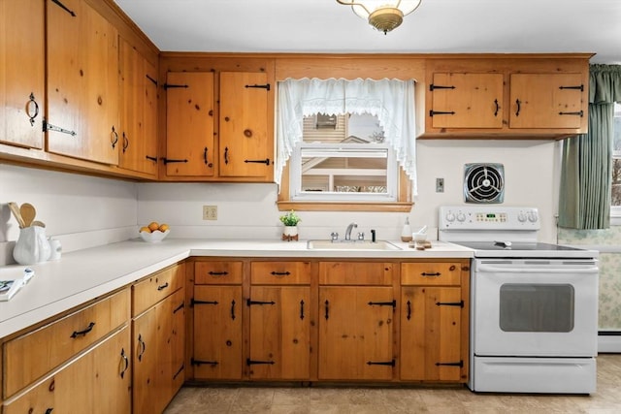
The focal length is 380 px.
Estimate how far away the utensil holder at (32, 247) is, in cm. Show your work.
Edge pixels: (32, 225), (32, 265)
Real size parallel to the image plane: about 18.3 cm
Size in the image = 265 - 225 = 40 px
Distance = focal length * real size / size in the image = 380 * 18.3 / 40 = 173.8 cm
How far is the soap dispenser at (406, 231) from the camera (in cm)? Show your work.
Edge pixels: (406, 216), (406, 242)
Real size parallel to the image plane: about 19.2 cm
Size in the image = 242 - 216 = 26 px
Distance = focal length * real size / size in the image = 380 * 19.2 / 26 = 280.6 cm
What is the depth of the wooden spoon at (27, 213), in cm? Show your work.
Edge pixels: (27, 202), (27, 226)
Real size parallel to the image plane: about 11.5 cm
Size in the image = 226 - 202 = 24 px
Distance = focal length * real size / size in the image = 380 * 11.5 / 24 = 182.1 cm
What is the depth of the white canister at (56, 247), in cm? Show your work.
Edge pixels: (55, 238), (56, 259)
Real size parallel to the image plane: about 10.5 cm
Size in the image = sqrt((56 - 55)^2 + (259 - 238)^2) = 21 px
Distance = focal length * real size / size in the image = 380 * 10.5 / 21 = 190.0 cm
